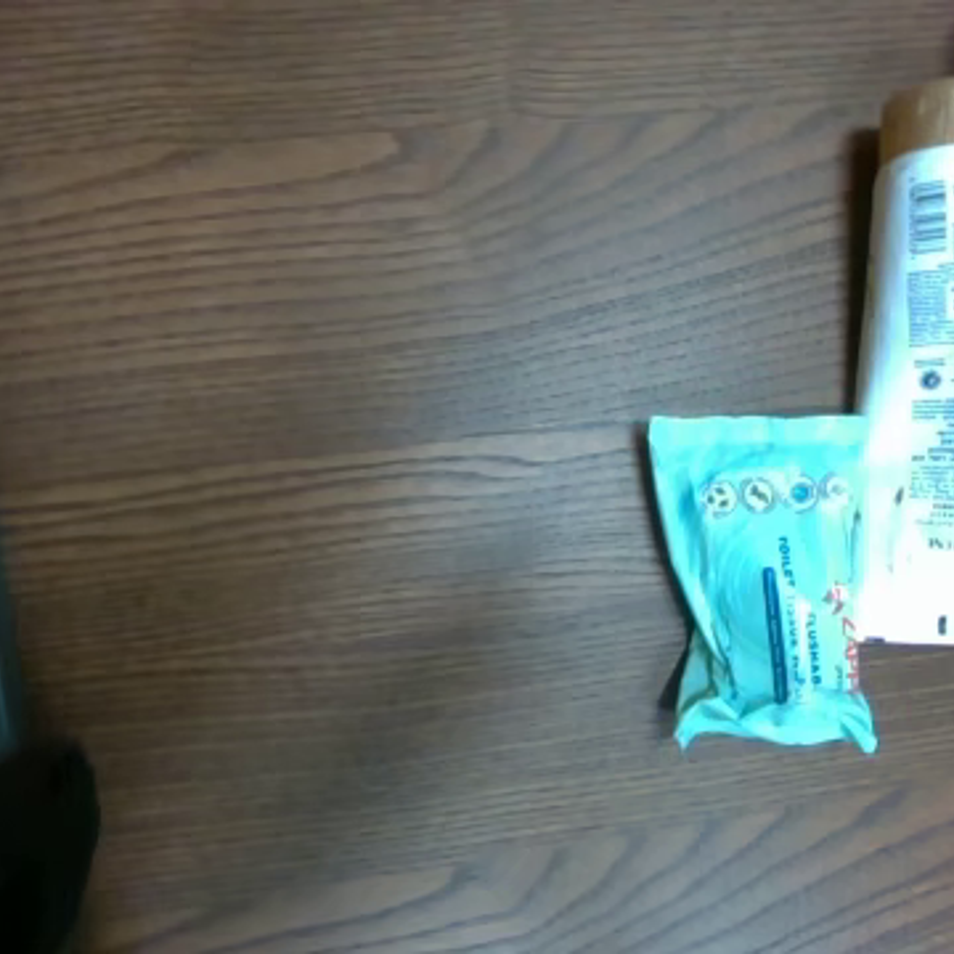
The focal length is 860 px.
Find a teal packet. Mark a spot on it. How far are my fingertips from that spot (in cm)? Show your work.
Where the fingertips would meet: pixel (526, 783), depth ≈ 9.5 cm
Teal packet: pixel (756, 475), depth ≈ 32.4 cm
Ahead = object depth - fingertip depth = 32.4 - 9.5 = 22.9 cm
Right of the fingertips ≈ 8.4 cm
Down from the fingertips ≈ -3.5 cm
Total distance = √(ahead² + right² + down²) = √(22.9² + 8.4² + (-3.5)²) = 24.6 cm
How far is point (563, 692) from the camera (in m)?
0.337
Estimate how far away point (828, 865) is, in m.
0.348
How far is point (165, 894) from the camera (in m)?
0.318
